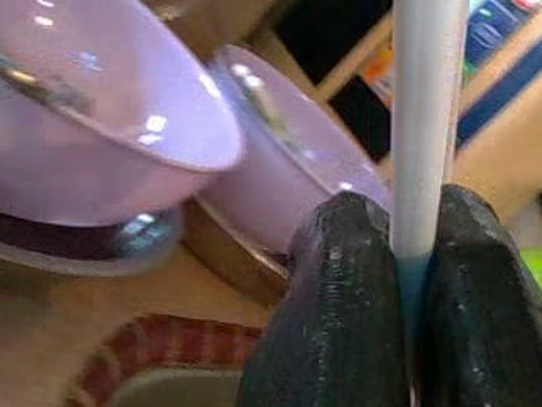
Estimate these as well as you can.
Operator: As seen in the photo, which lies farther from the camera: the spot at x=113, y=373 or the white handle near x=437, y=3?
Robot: The spot at x=113, y=373 lies farther out.
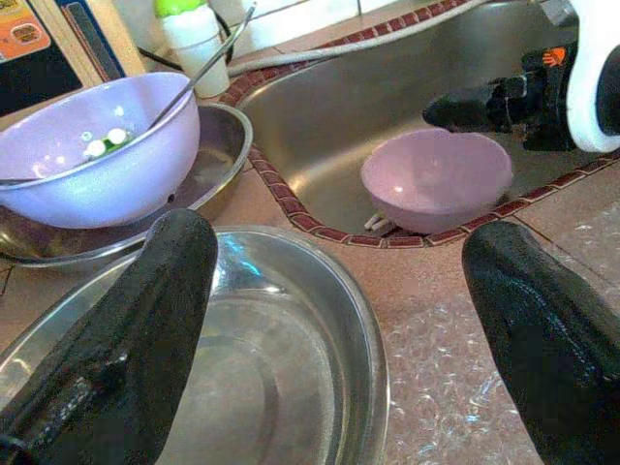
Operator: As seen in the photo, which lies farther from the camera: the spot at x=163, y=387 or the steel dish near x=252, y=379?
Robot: The steel dish near x=252, y=379 lies farther out.
